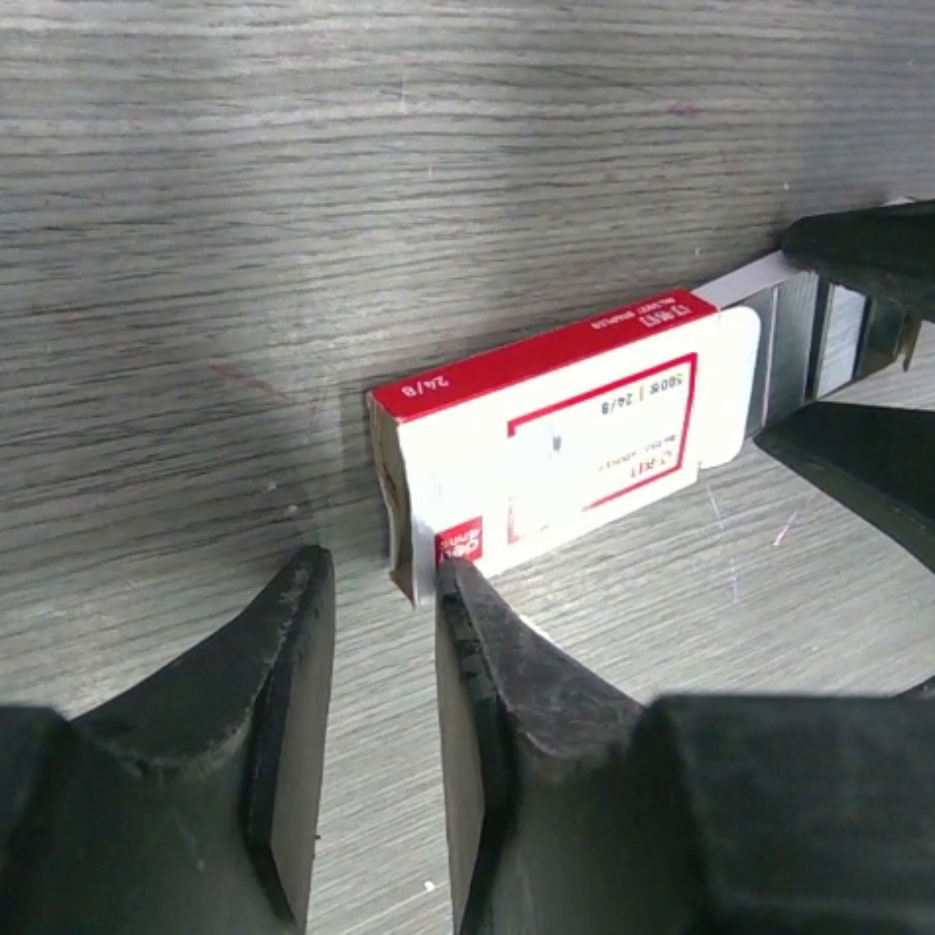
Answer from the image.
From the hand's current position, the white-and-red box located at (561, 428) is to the right.
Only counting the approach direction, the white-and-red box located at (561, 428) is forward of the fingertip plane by 1.7 cm.
